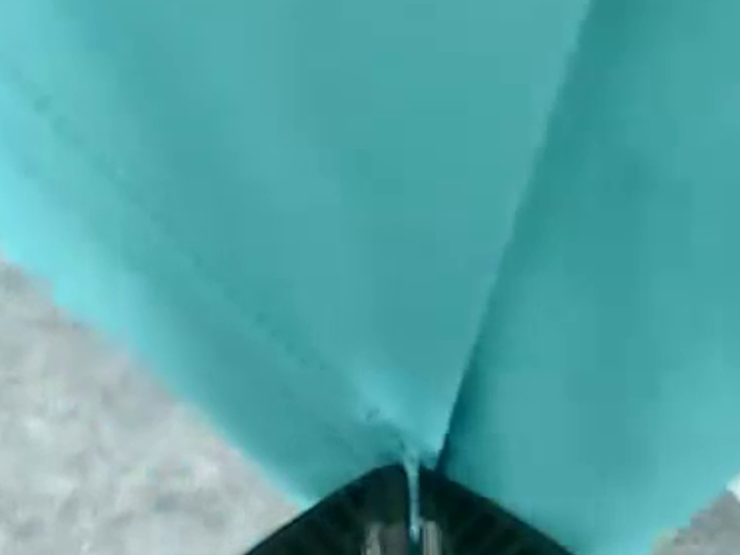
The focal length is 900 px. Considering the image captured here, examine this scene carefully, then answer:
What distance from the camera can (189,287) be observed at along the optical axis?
4.42 inches

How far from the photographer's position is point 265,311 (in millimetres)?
114

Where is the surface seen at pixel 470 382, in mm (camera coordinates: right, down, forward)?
(13, 14, 117)

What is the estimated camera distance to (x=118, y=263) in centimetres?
11.0

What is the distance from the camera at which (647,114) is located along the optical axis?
10.3 cm

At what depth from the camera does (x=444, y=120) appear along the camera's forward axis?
0.106 m

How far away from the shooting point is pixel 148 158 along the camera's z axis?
10.7cm

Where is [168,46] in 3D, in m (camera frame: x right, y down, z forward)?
(-0.022, -0.025, 0.103)

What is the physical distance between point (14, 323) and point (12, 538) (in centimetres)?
3.5

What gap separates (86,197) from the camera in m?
0.107

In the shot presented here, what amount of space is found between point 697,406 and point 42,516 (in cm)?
9.3

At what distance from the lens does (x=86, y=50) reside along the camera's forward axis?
0.336 feet

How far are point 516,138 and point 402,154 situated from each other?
13 mm

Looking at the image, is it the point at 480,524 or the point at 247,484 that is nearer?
the point at 480,524

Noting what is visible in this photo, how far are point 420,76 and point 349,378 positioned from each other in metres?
0.039

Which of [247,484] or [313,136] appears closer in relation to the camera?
[313,136]

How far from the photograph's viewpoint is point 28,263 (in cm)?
11.4

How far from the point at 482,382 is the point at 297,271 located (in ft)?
0.092

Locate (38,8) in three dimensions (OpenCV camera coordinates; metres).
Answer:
(-0.034, -0.028, 0.101)

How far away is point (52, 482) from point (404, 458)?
0.050m
